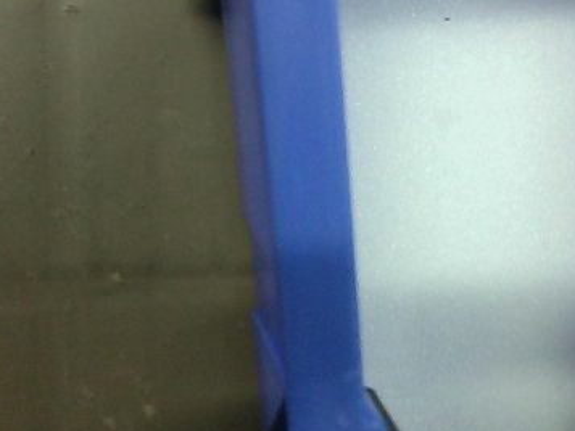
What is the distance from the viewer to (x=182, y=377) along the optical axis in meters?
0.269

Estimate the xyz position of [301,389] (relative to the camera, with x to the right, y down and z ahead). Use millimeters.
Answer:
(2, 26, 112)

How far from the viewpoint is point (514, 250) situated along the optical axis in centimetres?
24.4

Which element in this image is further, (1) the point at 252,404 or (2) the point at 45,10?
(1) the point at 252,404

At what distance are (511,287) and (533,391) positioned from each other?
0.127 feet

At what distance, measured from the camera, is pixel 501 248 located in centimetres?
24.3

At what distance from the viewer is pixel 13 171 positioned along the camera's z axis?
0.244 metres

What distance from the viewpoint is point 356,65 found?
0.229 metres

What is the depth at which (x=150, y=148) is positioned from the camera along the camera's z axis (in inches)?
9.82

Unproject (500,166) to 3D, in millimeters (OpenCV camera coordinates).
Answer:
(68, -16, 239)

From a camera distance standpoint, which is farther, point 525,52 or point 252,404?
point 252,404

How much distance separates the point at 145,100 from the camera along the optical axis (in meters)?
0.245

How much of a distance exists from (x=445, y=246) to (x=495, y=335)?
1.38 inches

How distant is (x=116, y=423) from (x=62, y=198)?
0.278 feet

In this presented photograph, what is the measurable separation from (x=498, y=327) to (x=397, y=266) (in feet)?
0.132

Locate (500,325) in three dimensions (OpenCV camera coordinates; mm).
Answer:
(70, 36, 249)

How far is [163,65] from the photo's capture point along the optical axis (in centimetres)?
24.2

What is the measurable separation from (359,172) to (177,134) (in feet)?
0.207

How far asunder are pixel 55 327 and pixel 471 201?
0.147 metres

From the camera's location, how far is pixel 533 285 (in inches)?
9.69
